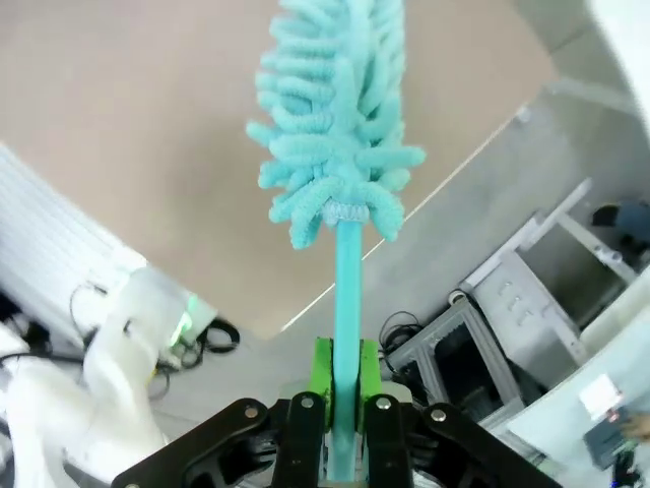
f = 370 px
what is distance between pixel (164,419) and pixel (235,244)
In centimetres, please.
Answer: roughly 62.5 centimetres
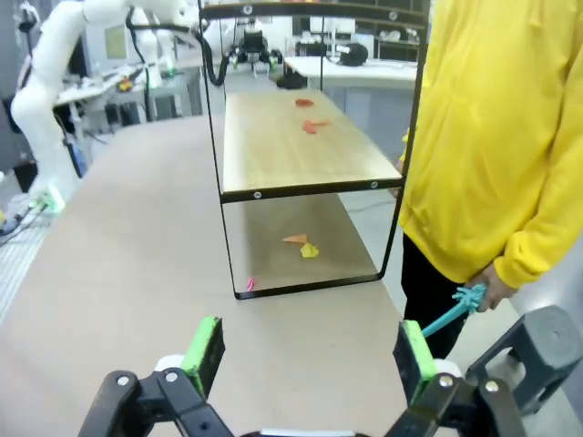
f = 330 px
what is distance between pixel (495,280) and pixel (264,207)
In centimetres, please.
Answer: roughly 42.2 centimetres
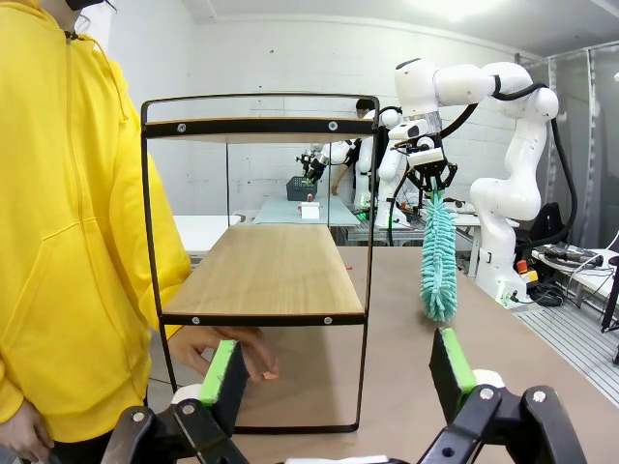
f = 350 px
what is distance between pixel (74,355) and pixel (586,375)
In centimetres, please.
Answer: roughly 95.5 centimetres
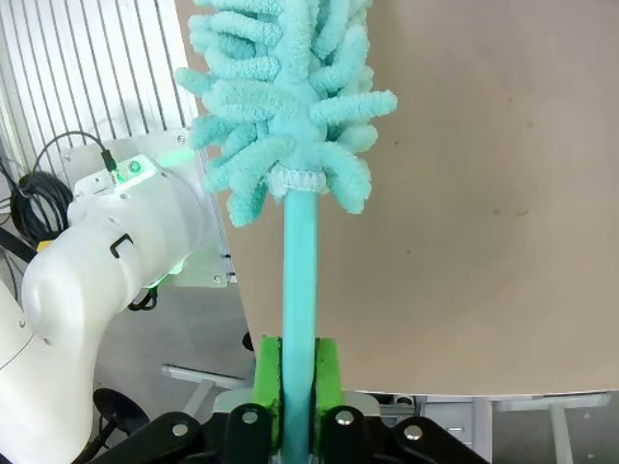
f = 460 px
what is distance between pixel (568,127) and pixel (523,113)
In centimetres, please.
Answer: roughly 4.0 centimetres
